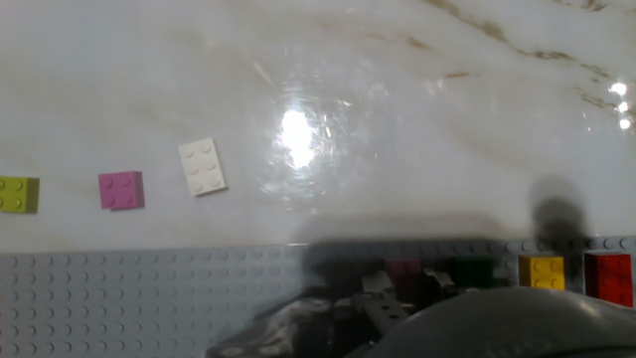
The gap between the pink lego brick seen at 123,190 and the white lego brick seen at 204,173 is 2.0 centimeters.
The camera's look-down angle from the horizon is 87°.
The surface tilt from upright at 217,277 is 86°.
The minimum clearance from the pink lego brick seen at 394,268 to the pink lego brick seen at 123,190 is 11.5 centimeters.
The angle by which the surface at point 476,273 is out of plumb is 84°.
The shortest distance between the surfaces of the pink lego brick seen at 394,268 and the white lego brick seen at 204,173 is 8.2 centimeters.
